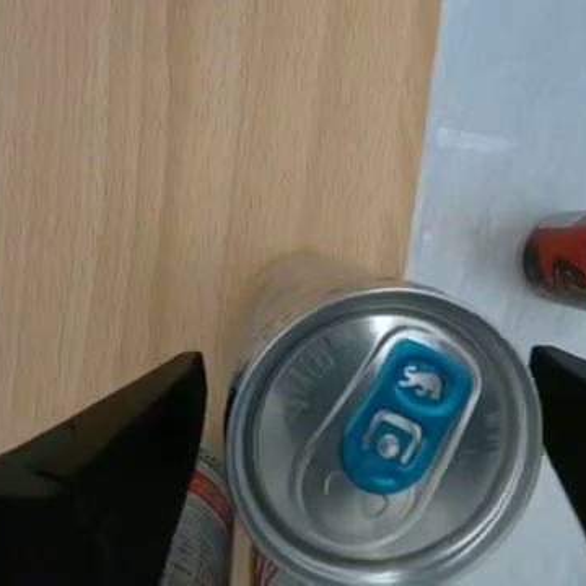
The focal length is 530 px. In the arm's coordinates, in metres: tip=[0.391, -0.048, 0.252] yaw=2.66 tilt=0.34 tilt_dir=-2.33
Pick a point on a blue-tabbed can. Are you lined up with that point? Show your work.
Blue-tabbed can: at (376, 427)
Going straight down, the gripper lands at: (366, 382)
Offset right in the image: about -0.004 m
Offset up in the image: about -0.002 m
Image right, in the arm's axes = (cos(yaw), sin(yaw)) = (cos(2.66), sin(2.66)) = (-0.886, 0.463)
Image up, in the arm's axes = (-sin(yaw), cos(yaw)) = (-0.463, -0.886)
Move = offset right * image right + offset up * image up = -0.004 * (-0.886, 0.463) + (-0.002) * (-0.463, -0.886) = (0.004, 0.000) m
New position = tip + move = (0.391, -0.048) + (0.004, 0.000) = (0.395, -0.048) m
Length of the move = sqrt(0.004^2 + 0.000^2) = 0.004 m
Lined up (within 0.02 m)? 0.004 < 0.02, so yes
